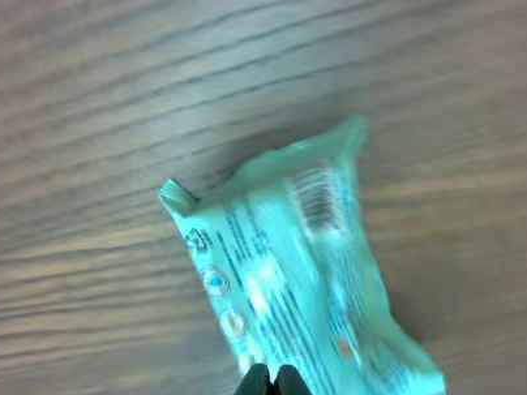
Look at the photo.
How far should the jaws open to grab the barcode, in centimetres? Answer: 1.4
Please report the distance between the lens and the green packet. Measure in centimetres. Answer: 14.7
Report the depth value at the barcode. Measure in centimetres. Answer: 14.3
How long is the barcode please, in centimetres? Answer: 2.2
